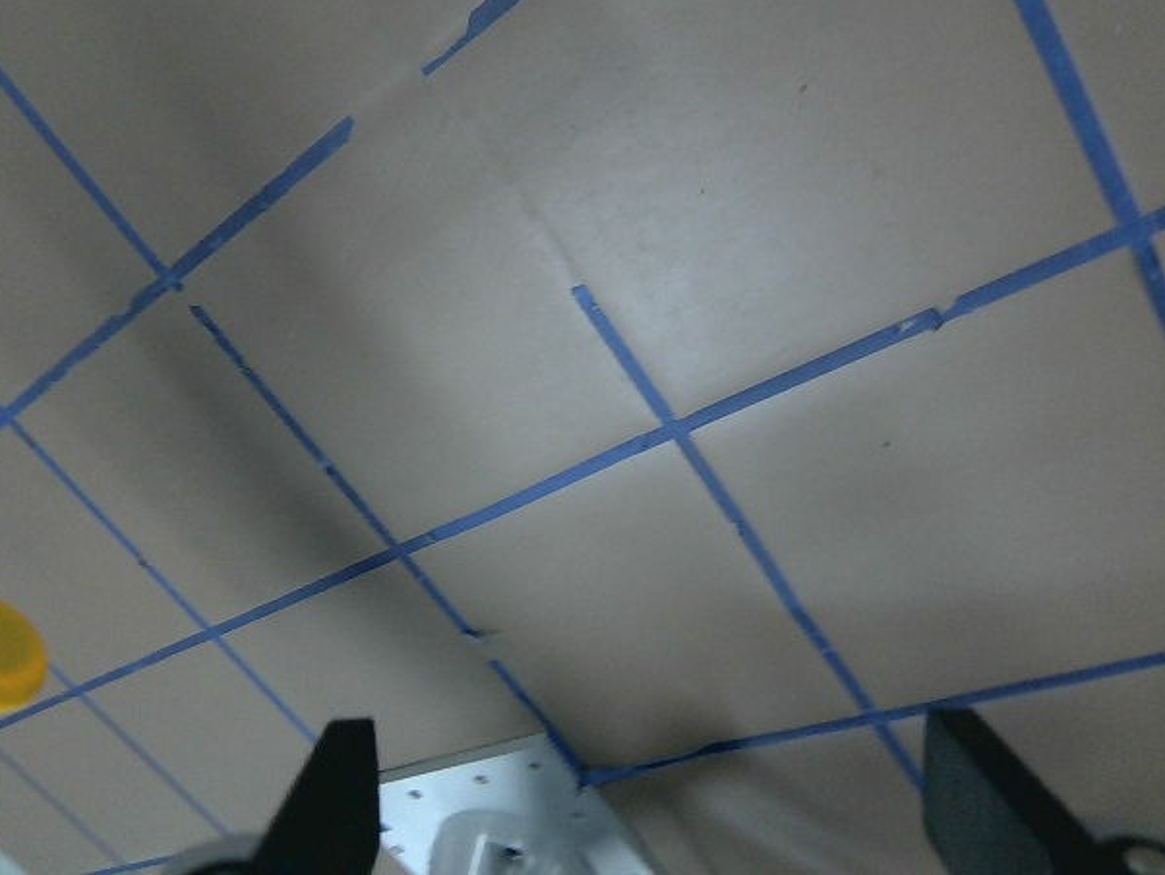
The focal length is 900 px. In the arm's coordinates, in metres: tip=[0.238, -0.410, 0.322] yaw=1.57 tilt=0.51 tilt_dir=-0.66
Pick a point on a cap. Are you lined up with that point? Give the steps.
Cap: at (8, 633)
Going straight down, the gripper lands at: (821, 207)
Offset right in the picture ≈ -0.267 m
Offset up in the picture ≈ -0.107 m
Picture right, in the arm's axes = (cos(yaw), sin(yaw)) = (cos(1.57), sin(1.57)) = (0.001, 1.000)
Picture up, in the arm's axes = (-sin(yaw), cos(yaw)) = (-1.000, 0.001)
Move = offset right × picture right + offset up × picture up = -0.267 × (0.001, 1.000) + (-0.107) × (-1.000, 0.001) = (0.107, -0.267) m
New position = tip + move = (0.238, -0.410) + (0.107, -0.267) = (0.345, -0.677) m
Length of the move = √(0.107² + (-0.267)²) = 0.288 m
Lined up (within 0.02 m)? 0.288 ≥ 0.02, so no
